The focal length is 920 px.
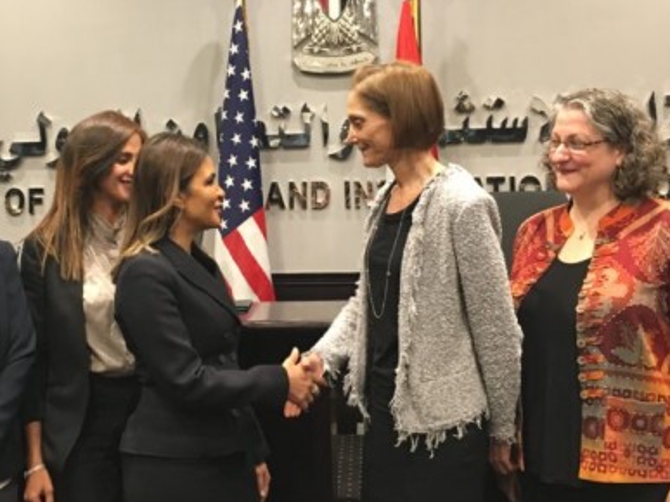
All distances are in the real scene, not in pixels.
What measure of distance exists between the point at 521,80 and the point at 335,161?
39.7 inches

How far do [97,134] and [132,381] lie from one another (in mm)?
621

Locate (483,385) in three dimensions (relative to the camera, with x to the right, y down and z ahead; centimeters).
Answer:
(29, 26, 186)

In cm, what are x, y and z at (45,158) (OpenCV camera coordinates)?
(-152, -49, 473)

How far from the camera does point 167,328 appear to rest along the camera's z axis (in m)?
1.89

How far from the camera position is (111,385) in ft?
7.28

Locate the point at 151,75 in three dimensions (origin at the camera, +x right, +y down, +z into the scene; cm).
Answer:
(-95, -91, 470)

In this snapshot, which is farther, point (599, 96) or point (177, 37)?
point (177, 37)

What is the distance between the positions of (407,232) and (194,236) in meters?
0.50

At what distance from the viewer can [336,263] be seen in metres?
4.78

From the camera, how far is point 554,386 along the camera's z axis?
1.89 m

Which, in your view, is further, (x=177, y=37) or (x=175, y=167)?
(x=177, y=37)

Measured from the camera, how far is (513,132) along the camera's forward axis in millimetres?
4689

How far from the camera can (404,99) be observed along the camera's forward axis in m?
1.84

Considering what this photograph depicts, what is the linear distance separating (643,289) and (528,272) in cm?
24

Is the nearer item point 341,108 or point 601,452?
point 601,452

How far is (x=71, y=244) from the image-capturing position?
223 centimetres

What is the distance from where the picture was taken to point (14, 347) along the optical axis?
205 centimetres

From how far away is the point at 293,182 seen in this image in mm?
4748

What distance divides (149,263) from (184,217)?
160mm

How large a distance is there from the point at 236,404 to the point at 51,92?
10.7 ft
